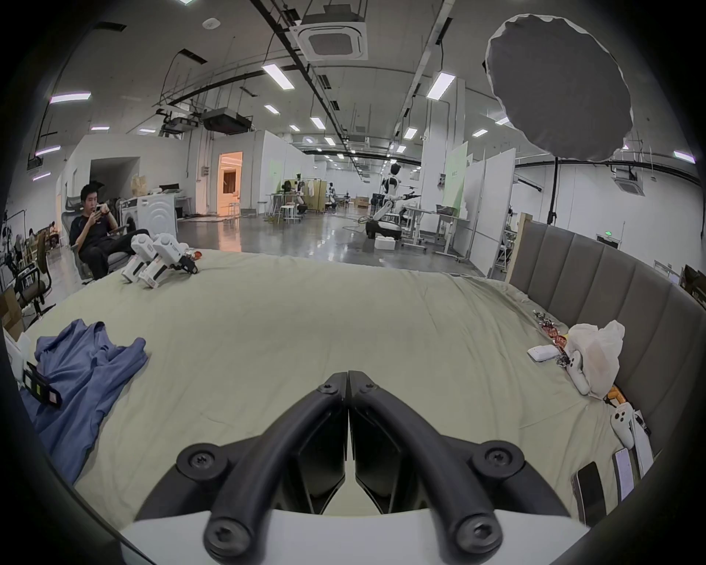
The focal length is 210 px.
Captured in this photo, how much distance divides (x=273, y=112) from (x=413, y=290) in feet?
25.053

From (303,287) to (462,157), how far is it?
3775mm

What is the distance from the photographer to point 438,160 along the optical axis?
15.190 ft

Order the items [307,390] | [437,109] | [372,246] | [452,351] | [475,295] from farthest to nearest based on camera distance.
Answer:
[437,109]
[372,246]
[475,295]
[452,351]
[307,390]

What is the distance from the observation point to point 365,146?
6.186m

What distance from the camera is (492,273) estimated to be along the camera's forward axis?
2.292 meters

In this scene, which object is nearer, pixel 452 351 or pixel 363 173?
pixel 452 351

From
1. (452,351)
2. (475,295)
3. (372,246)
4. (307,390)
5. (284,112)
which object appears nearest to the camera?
(307,390)

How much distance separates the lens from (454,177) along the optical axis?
129.26 inches

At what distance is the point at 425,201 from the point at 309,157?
4.252 m

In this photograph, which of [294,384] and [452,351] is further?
[452,351]

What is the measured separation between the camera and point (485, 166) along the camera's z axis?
2457 mm

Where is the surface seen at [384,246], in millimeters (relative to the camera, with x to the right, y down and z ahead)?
(502, -590, 3275)

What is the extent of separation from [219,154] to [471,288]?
26.039 ft

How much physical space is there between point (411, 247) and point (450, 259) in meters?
0.778

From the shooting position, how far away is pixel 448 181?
11.667 ft

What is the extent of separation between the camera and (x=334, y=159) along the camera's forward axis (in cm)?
619.3

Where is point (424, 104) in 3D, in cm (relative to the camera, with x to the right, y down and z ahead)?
(207.8, -521.3, 439.9)

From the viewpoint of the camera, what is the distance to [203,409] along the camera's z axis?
0.218 metres

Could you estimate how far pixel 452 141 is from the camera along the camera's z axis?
172.08 inches

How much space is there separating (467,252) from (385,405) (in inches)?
142.78

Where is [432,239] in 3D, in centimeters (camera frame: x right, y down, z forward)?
(189.4, -104.6, 467.4)

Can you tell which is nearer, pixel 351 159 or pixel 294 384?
pixel 294 384
